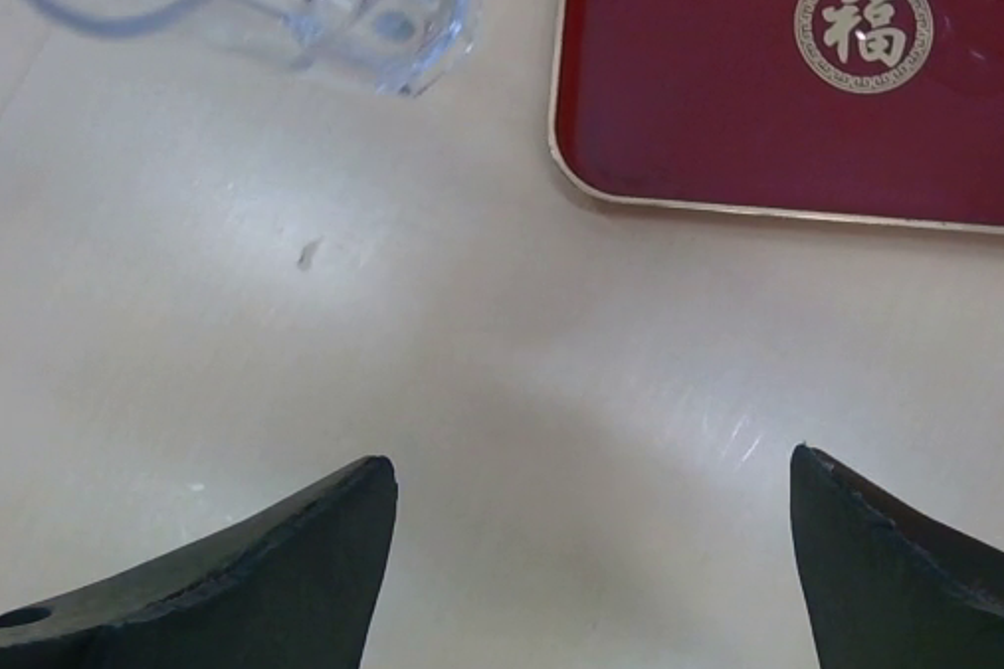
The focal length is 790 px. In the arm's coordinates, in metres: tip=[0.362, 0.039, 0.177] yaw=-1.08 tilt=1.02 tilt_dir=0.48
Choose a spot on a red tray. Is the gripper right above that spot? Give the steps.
Red tray: at (985, 107)
Spot straight below the gripper: (605, 476)
Offset right in the picture ≈ 0.151 m
Offset up in the picture ≈ 0.140 m
Picture right, in the arm's axes = (cos(yaw), sin(yaw)) = (cos(-1.08), sin(-1.08)) = (0.471, -0.882)
Picture up, in the arm's axes = (-sin(yaw), cos(yaw)) = (0.882, 0.471)
Move = offset right × picture right + offset up × picture up = 0.151 × (0.471, -0.882) + 0.140 × (0.882, 0.471) = (0.195, -0.067) m
New position = tip + move = (0.362, 0.039) + (0.195, -0.067) = (0.557, -0.028) m
Distance to move = √(0.195² + (-0.067)²) = 0.206 m
Lined up (within 0.02 m)? 0.206 ≥ 0.02, so no
